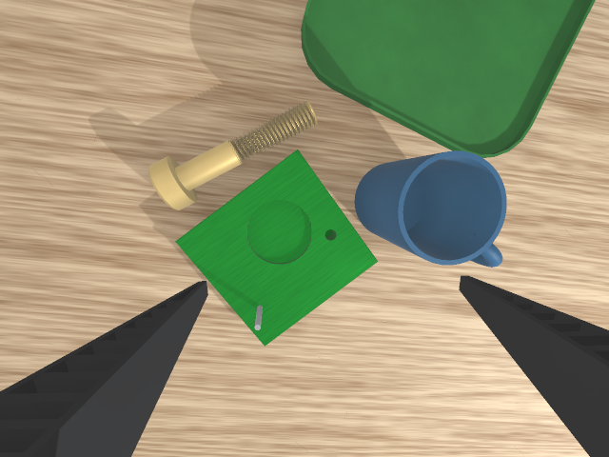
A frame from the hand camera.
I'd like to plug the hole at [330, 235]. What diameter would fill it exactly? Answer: 0.9 centimeters
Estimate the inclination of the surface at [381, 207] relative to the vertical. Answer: 0 deg
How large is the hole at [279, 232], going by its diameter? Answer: 5.1 centimeters
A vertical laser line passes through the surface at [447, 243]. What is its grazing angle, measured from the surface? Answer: 0 deg
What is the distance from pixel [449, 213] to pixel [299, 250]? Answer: 11.8 centimeters
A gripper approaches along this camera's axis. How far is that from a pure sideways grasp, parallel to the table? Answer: 80 deg
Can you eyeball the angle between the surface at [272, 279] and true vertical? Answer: 90 deg
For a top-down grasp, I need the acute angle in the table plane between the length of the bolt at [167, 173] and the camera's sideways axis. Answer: 27 deg
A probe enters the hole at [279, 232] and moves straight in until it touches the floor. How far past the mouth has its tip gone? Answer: 0.4 centimeters
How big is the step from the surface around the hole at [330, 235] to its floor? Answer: 1.7 centimeters
